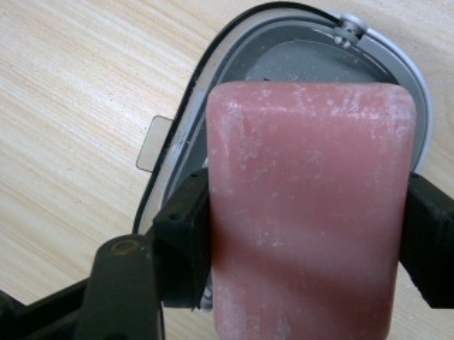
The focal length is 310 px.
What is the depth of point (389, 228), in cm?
7.6
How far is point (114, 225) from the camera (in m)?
0.19
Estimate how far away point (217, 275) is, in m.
0.08
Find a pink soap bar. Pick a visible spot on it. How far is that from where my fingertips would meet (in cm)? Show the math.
Where the fingertips would meet: pixel (299, 187), depth ≈ 11.2 cm
Pink soap bar: pixel (311, 139), depth ≈ 7.1 cm
Ahead = object depth − fingertip depth = 7.1 − 11.2 = -4.1 cm
Right of the fingertips ≈ 0.0 cm
Down from the fingertips ≈ -1.3 cm
Straight-line distance = √(ahead² + right² + down²) = √((-4.1)² + 0.0² + (-1.3)²) = 4.3 cm
